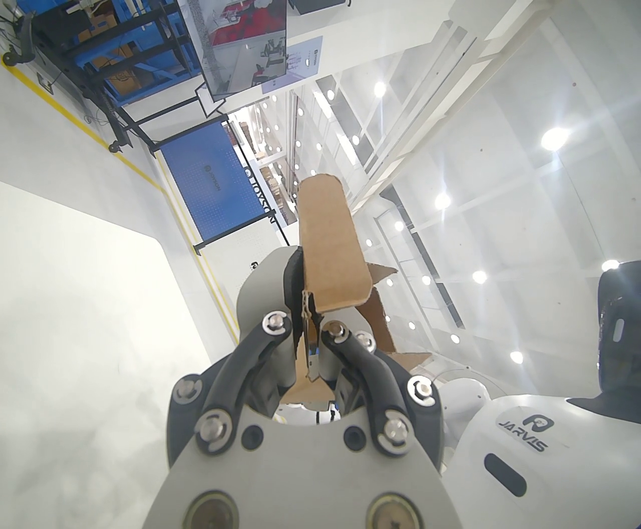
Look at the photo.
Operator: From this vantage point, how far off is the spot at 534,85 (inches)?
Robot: 102.1 inches from the camera.
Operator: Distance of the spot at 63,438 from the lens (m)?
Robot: That's 0.236 metres.
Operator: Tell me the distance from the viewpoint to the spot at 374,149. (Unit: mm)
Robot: Somewhere near 4808 millimetres.
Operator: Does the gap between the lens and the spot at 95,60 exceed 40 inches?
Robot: yes
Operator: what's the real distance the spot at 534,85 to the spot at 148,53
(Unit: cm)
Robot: I get 412.1 centimetres.
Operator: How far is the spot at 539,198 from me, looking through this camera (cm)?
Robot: Approximately 314.9 centimetres.
